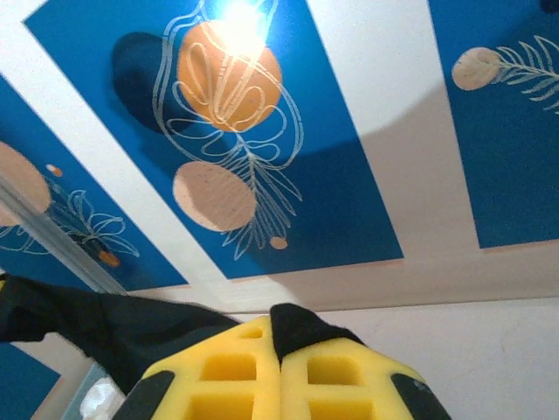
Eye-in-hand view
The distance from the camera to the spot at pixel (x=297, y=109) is 0.50 m.
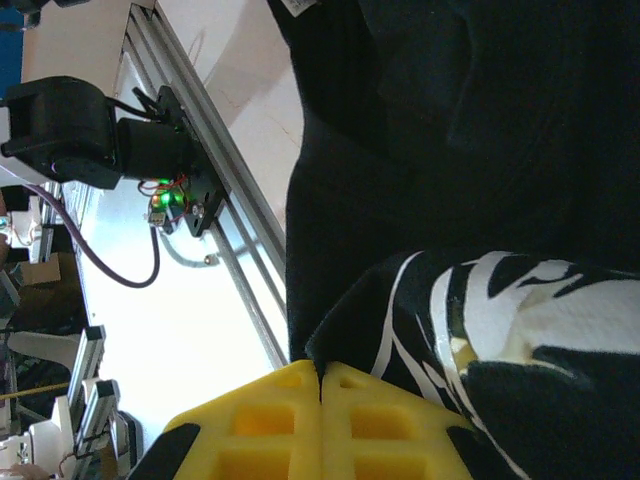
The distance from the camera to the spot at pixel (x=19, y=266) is 2.54 m.
